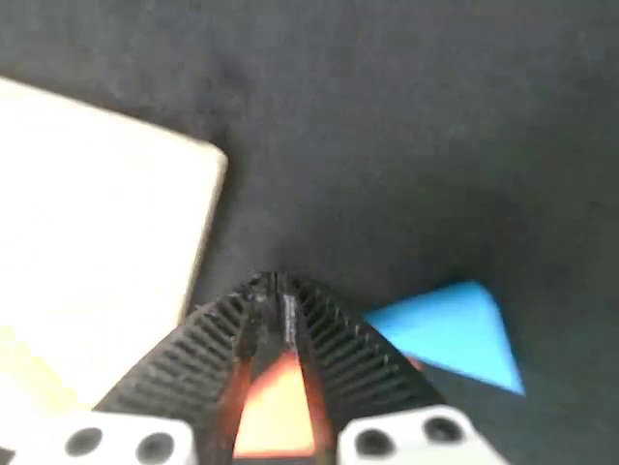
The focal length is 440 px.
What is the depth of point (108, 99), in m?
0.105
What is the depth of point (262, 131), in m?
0.108
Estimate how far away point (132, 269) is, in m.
0.125
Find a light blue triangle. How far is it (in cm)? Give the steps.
Position in the image: (450, 330)
Opposite edges: (440, 367), (468, 282)
Apparent size = √((468 - 440)² + (367 - 282)²) = 89 px
Actual size ≈ 2.6 cm
Distance = focal length · actual size / apparent size = 440 · 2.6 / 89 = 12.9 cm
